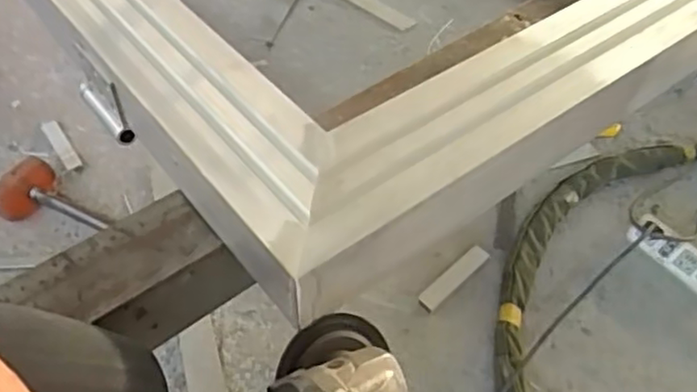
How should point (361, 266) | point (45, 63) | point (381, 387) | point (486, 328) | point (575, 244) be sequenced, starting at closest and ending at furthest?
point (381, 387) < point (361, 266) < point (486, 328) < point (575, 244) < point (45, 63)

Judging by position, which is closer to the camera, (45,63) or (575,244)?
(575,244)

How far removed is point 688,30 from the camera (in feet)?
2.032

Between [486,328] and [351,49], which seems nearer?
[486,328]

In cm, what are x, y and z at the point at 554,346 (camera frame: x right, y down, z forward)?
(30.4, 22.2, 95.4)

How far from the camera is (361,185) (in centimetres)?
47.8

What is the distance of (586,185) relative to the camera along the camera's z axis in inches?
44.18

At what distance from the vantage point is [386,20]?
151.7 centimetres

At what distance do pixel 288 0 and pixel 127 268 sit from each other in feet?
4.031

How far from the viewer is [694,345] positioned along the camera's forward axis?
964 millimetres

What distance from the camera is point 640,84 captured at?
59.7cm

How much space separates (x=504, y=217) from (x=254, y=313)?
1.480 ft

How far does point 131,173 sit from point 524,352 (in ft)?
2.432

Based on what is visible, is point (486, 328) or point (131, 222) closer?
point (131, 222)

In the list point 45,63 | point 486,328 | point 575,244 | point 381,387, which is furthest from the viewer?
point 45,63

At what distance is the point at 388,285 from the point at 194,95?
537 mm

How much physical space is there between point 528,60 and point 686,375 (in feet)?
2.020

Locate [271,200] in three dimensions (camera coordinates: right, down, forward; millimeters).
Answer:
(-55, 3, 464)

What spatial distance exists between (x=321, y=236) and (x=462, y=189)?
127mm

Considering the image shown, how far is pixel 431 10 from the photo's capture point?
5.032 ft

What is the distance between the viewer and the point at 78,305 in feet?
1.599

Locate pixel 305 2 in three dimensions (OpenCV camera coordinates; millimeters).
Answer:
(-105, -471, 1568)

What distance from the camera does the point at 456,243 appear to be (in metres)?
1.064
